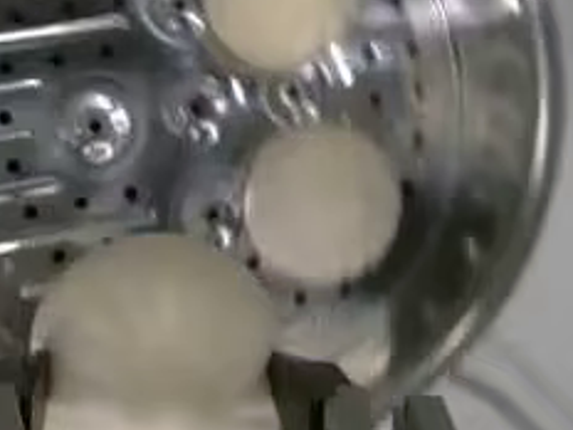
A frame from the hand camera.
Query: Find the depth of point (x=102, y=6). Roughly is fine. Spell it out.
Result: three hundred seventy-two millimetres
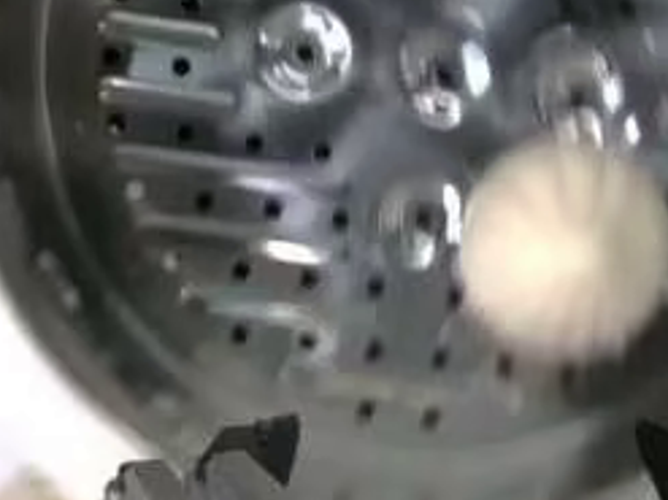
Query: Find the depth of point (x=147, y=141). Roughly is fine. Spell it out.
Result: three hundred twenty-three millimetres
